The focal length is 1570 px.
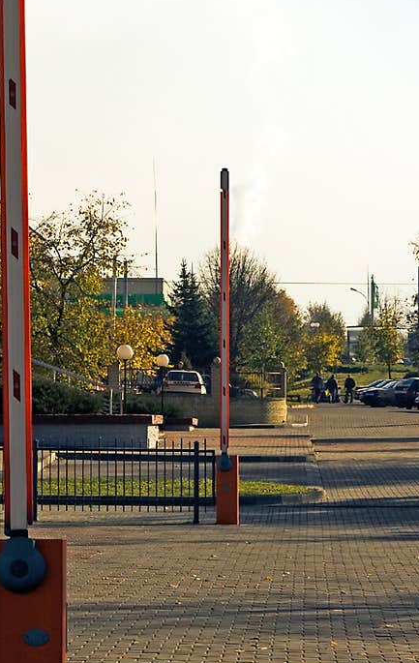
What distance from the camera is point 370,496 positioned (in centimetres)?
2632

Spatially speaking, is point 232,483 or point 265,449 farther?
point 265,449

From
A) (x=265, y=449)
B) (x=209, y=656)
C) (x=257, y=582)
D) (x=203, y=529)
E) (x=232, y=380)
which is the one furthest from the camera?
(x=232, y=380)

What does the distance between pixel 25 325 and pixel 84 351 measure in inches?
1819

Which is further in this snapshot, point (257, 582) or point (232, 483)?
point (232, 483)

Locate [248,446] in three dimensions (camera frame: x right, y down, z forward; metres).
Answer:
(0.99, 2.94, 40.36)

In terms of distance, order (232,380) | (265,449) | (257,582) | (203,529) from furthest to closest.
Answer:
1. (232,380)
2. (265,449)
3. (203,529)
4. (257,582)

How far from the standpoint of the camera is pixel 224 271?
20.5 m

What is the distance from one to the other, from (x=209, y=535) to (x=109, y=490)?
544 cm

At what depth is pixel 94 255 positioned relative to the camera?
5365cm

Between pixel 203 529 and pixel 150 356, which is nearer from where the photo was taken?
pixel 203 529

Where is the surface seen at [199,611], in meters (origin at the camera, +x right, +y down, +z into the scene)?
(-0.08, 2.29, 13.03)

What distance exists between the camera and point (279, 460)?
35222 mm

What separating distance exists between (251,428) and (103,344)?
595 cm

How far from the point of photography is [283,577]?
15.4m

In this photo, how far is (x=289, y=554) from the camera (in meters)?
17.7

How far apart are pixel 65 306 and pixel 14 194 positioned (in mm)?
47483

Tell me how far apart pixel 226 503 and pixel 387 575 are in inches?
235

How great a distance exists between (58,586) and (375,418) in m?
56.6

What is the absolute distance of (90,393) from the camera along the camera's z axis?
4319 cm

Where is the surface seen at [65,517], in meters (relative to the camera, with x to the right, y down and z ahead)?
(-2.02, 2.59, 22.14)

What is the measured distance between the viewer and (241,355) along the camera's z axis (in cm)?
7729

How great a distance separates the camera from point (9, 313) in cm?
705
